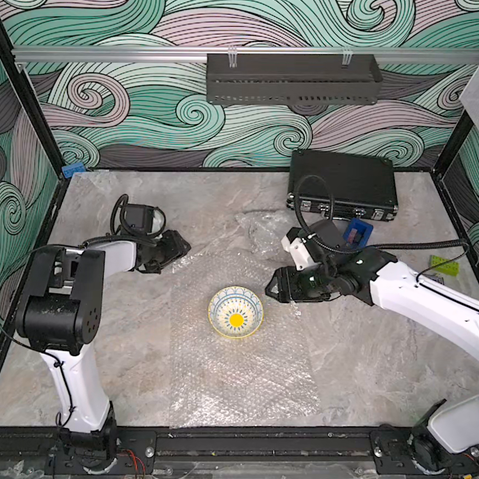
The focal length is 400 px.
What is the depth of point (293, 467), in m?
0.732
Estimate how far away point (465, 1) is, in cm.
89.0
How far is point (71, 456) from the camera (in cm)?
68.2
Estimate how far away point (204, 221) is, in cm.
112.0
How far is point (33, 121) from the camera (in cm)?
110.8
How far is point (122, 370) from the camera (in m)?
0.850
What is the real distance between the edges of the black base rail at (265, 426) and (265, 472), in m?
0.075
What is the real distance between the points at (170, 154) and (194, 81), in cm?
27.2
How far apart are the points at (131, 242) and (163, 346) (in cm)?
29.4
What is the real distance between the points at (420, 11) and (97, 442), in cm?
108.3
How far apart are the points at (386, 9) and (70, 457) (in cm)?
110.4
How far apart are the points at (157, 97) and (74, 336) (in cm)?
74.0
